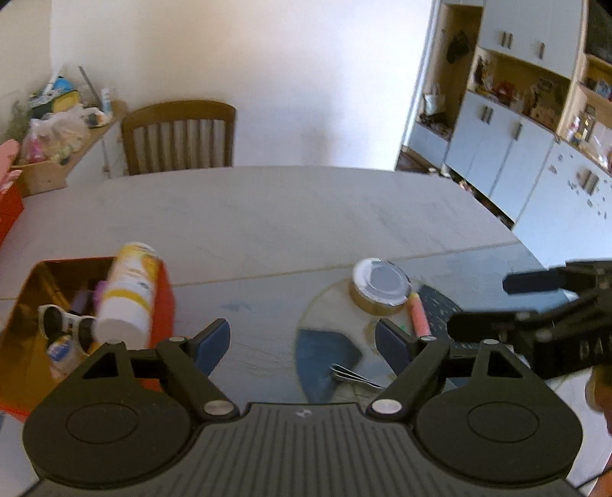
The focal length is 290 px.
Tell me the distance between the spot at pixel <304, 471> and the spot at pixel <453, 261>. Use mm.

Close to 453 mm.

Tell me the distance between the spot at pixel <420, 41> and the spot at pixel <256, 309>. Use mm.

Close to 1376 mm.

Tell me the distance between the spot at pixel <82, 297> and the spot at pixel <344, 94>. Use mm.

Close to 1211 mm.

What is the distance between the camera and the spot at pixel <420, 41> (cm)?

96.8 cm, roughly.

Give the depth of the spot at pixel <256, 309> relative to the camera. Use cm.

I'd estimate 31.2 cm.

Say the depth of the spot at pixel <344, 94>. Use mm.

Approximately 1102 mm.

